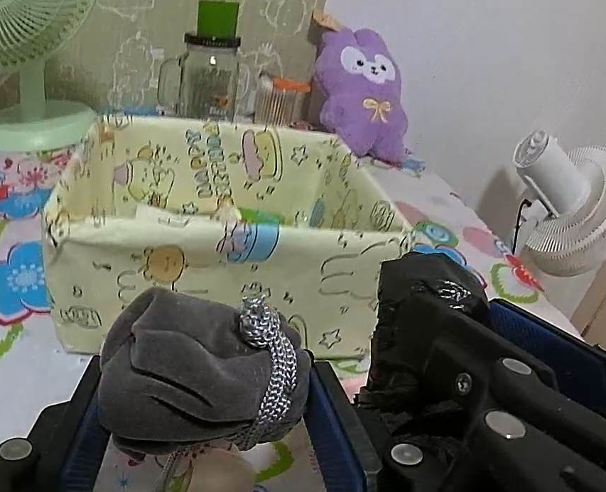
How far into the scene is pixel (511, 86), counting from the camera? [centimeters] I'd say 79.1 cm.
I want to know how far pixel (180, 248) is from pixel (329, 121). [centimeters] Looks like 45.9 cm.
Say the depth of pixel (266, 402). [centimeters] I'd estimate 10.1 cm.
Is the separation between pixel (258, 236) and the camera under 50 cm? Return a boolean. true
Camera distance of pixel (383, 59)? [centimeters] Roughly 62.1 cm from the viewpoint.
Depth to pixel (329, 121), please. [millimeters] Its depth is about 607 mm.
